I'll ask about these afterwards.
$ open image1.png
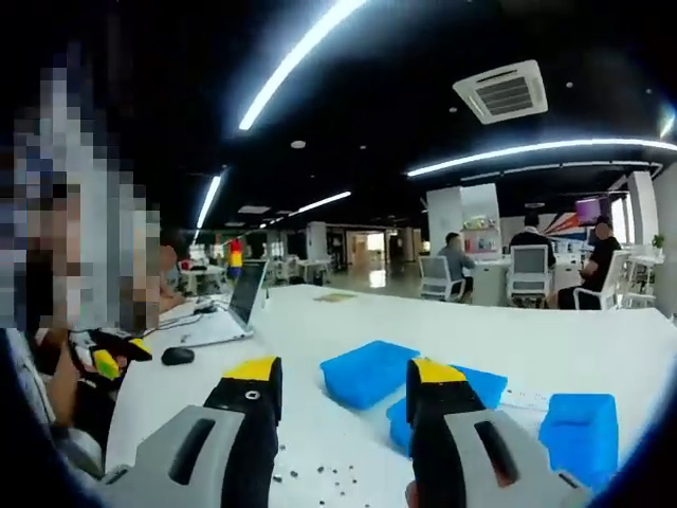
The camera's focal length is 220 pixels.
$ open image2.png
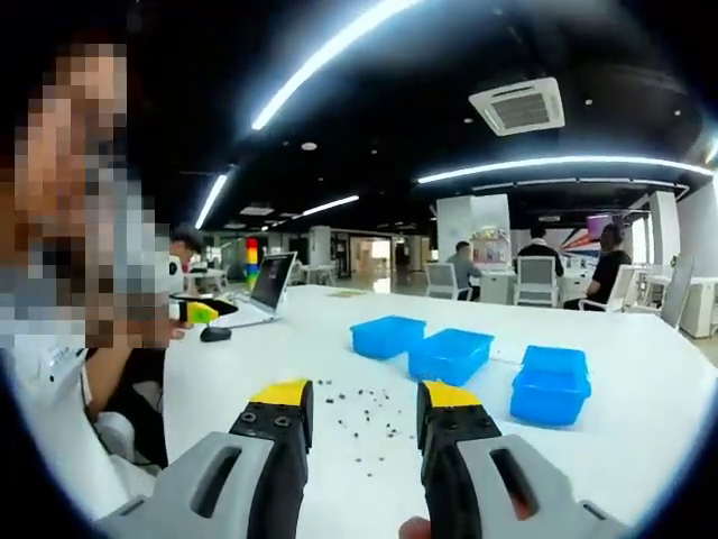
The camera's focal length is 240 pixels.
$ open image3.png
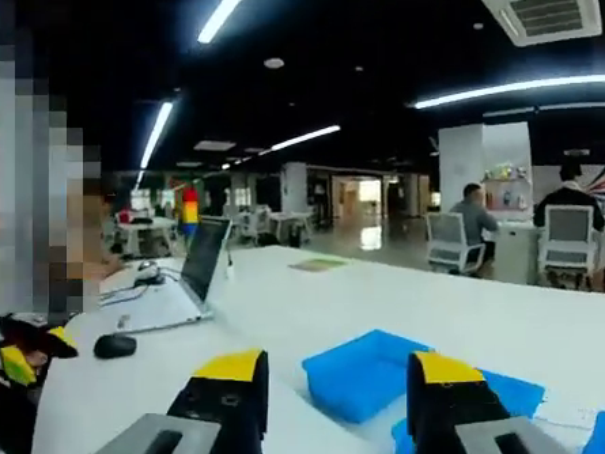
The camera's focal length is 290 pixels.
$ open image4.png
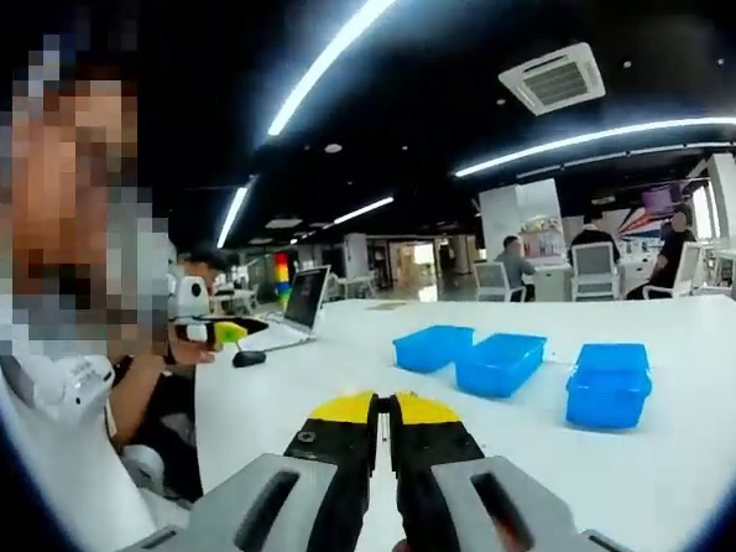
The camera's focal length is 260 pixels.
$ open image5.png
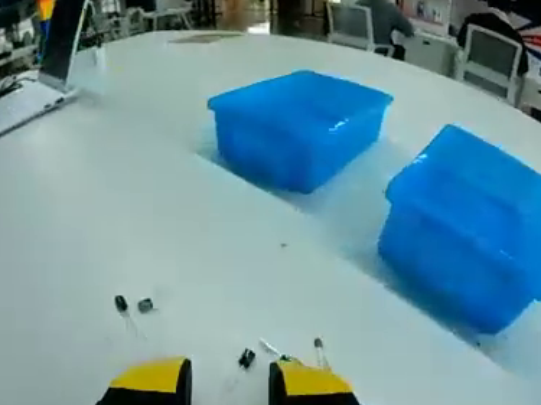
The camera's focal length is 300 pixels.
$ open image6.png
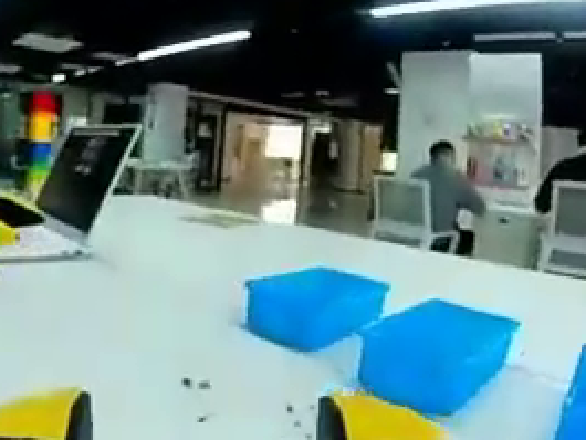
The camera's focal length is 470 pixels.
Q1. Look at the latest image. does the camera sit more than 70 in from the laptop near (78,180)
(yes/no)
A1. No.

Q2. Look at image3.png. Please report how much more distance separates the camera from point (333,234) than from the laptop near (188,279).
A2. Roughly 153.0 in.

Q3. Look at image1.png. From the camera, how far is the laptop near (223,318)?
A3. Roughly 32.1 in.

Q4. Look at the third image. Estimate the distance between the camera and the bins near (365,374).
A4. Roughly 16.3 in.

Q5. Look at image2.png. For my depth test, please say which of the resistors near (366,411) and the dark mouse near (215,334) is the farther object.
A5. The dark mouse.

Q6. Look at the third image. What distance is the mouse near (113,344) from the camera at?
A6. Roughly 17.6 in.

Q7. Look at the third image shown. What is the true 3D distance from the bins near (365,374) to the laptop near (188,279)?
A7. Roughly 25.0 in.

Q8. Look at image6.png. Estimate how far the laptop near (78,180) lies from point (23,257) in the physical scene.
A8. Roughly 10.0 in.

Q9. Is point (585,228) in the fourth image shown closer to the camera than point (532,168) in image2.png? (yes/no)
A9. Yes.

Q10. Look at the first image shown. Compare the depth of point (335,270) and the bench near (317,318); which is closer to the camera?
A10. The bench near (317,318).

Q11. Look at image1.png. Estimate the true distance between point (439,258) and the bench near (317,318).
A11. Roughly 81.9 in.

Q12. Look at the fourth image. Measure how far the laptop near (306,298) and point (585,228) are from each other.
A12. Roughly 99.3 in.

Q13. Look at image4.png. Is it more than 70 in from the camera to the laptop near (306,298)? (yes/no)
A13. No.

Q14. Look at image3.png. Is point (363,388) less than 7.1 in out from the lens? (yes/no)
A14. No.

